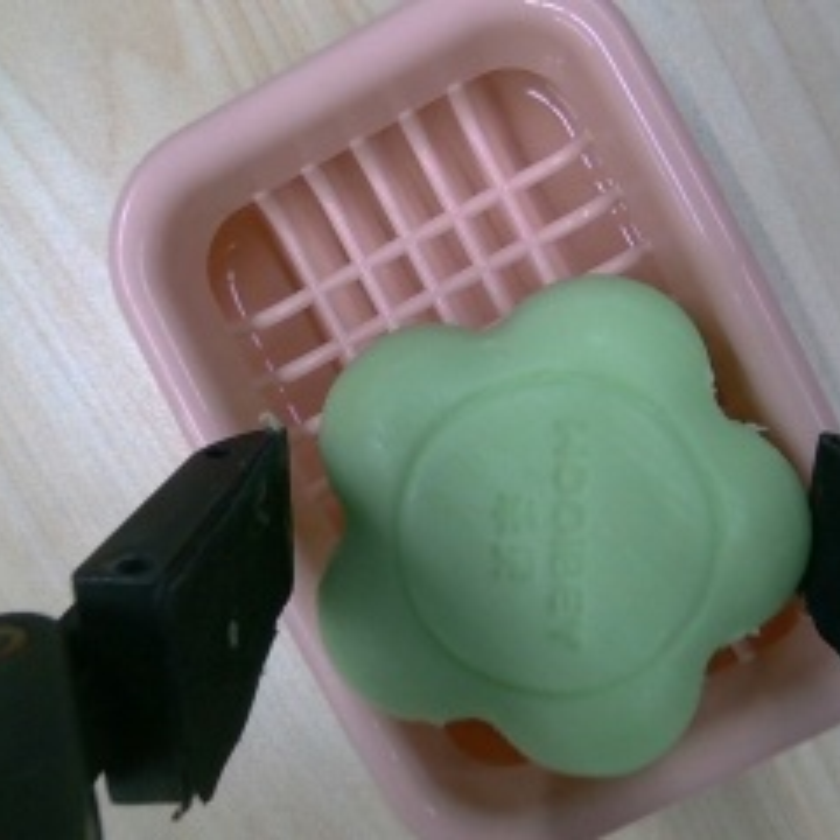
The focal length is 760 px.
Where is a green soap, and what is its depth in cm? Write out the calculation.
Position in the image: (572, 547)
Edge pixels: (349, 521), (808, 530)
Apparent span = √((808 − 349)² + (530 − 521)²) = 459 px
Real span ≈ 5.0 cm
Depth = focal length × real span ÷ apparent span = 760 × 5.0 ÷ 459 = 8.3 cm
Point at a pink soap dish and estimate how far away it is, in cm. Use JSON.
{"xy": [460, 166], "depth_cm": 12.7}
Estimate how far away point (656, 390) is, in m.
0.077
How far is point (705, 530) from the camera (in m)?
0.091
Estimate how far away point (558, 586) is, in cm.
9.1
